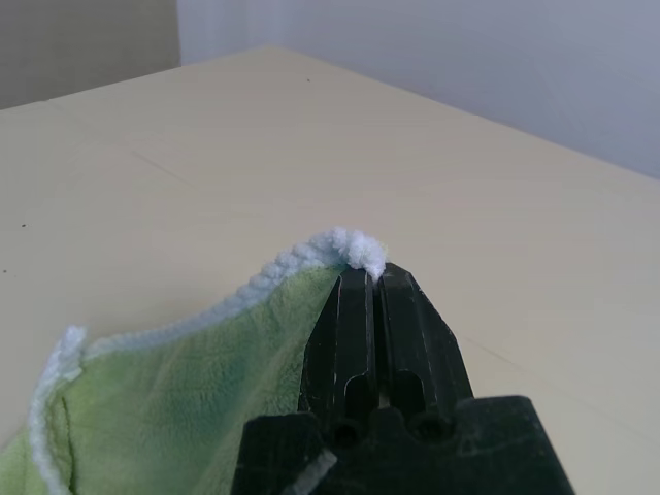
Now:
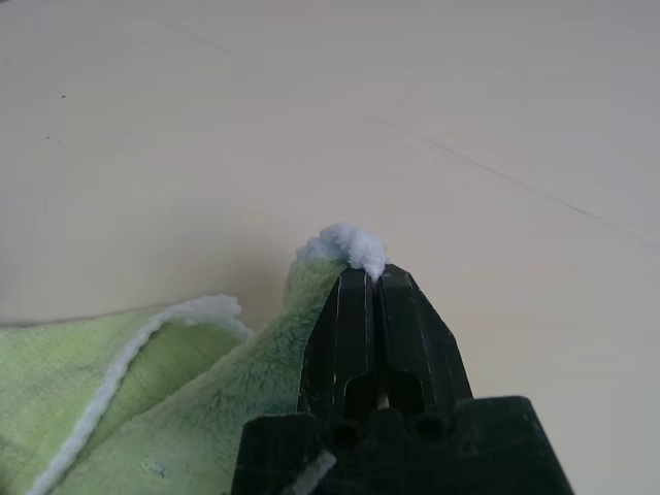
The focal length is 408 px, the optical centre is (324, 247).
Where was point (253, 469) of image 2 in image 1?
on the gripper
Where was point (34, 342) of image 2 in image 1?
out of view
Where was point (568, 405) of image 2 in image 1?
out of view
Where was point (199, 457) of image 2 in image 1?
out of view
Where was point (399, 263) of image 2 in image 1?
hidden
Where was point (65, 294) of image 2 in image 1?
out of view
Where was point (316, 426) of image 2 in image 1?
on the gripper
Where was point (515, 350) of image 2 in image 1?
hidden
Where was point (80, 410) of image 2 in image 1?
out of view
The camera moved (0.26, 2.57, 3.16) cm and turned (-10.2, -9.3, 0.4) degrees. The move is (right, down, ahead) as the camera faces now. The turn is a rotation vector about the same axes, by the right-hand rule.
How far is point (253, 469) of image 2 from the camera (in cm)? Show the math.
Same point in image 1: it moves with the camera, so can't triangulate
Depth by eye ≈ 6.3 cm
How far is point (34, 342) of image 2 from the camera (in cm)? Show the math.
Same point in image 1: out of view, so can't triangulate
Depth by eye ≈ 21.4 cm
